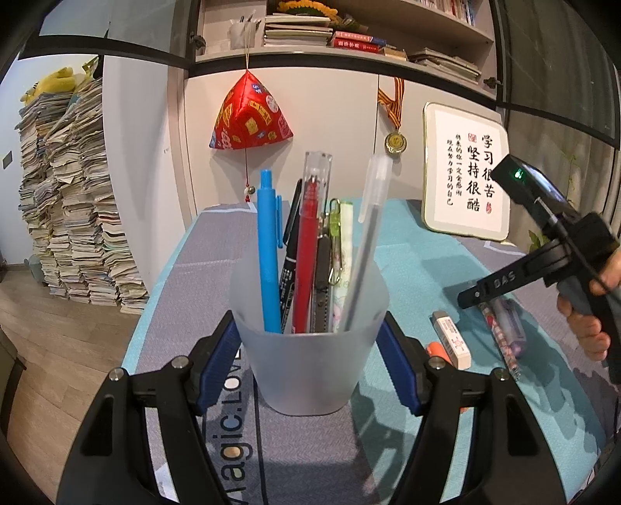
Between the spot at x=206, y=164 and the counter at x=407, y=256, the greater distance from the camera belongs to the spot at x=206, y=164.
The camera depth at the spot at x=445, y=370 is 6.7cm.
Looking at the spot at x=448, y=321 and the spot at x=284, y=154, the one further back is the spot at x=284, y=154.
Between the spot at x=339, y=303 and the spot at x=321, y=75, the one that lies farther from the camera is the spot at x=321, y=75.
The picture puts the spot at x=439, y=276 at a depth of 26.3cm.
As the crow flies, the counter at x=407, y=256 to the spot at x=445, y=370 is 24.6cm.
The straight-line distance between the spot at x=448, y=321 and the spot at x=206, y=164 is 64.2cm.
